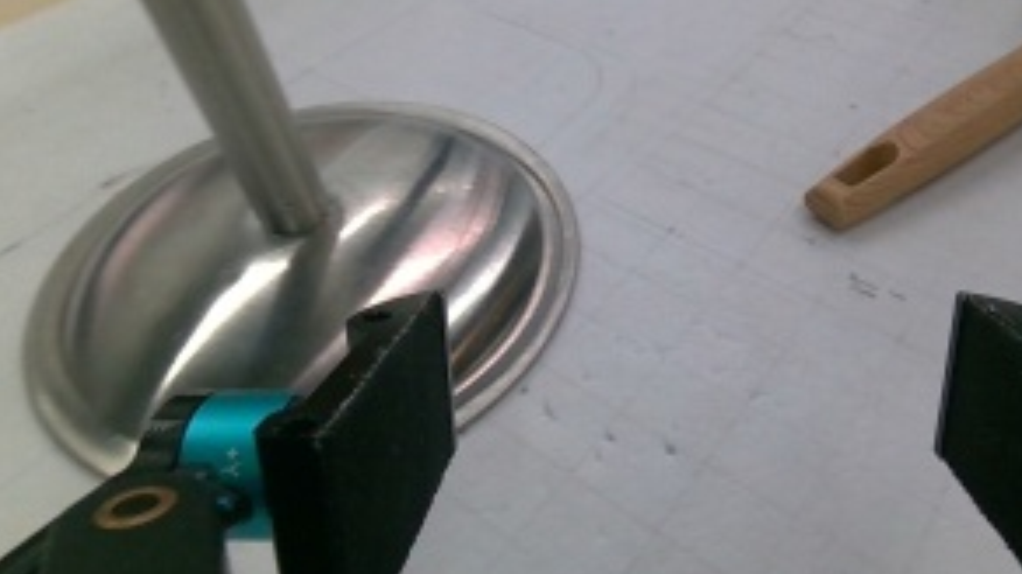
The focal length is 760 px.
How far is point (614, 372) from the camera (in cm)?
19.1
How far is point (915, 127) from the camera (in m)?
0.228
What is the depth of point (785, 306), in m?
0.206
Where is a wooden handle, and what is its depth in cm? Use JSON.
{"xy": [1002, 96], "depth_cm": 23.6}
